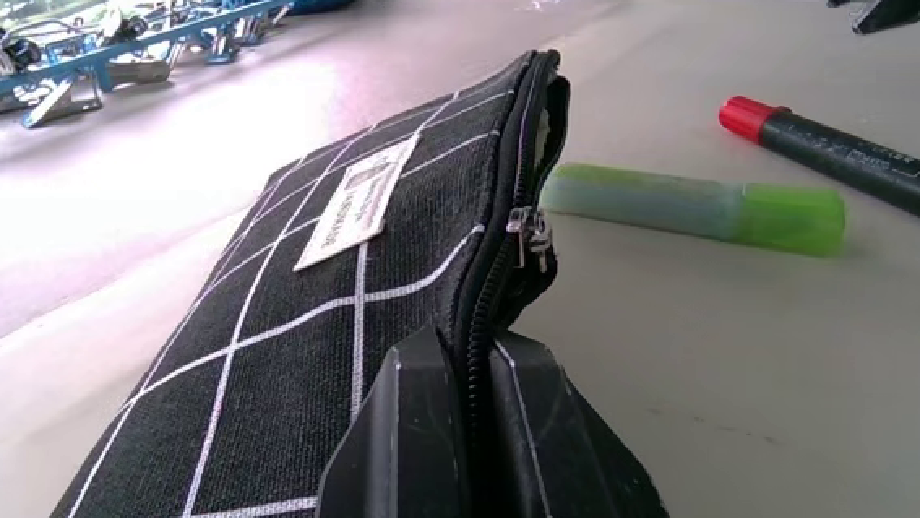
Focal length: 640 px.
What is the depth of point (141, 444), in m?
0.131
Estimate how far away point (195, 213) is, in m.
0.281
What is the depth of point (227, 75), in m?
0.454
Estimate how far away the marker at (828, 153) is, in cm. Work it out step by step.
True size ≈ 1.8 cm
Edges: (820, 171), (838, 132)
Apparent size = √((838 - 820)² + (171 - 132)²) = 43 px
Depth = focal length × true size / apparent size = 640 × 1.8 / 43 = 26.8 cm
